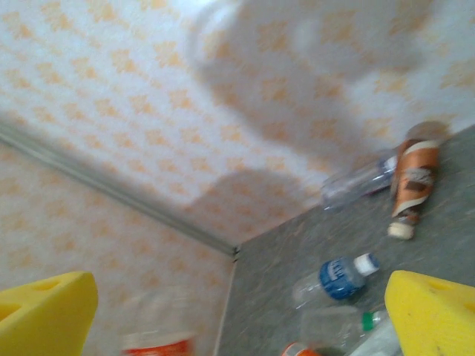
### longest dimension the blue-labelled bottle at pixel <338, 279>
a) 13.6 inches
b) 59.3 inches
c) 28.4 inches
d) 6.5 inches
d

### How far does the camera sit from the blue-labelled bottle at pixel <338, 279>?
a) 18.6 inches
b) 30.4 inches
a

